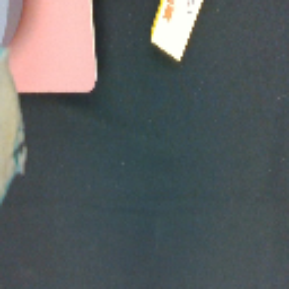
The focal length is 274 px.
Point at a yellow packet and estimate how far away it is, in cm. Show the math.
Pixel: (179, 26)
Endpoints: (156, 19), (190, 31)
Size in pixels = √((190 − 156)² + (31 − 19)²) = 36 px
Actual size ≈ 3.4 cm
Depth = focal length × actual size ÷ size in pixels = 274 × 3.4 ÷ 36 = 25.9 cm
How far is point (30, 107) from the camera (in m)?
0.300
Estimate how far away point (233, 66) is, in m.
0.294
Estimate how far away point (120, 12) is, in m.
0.276
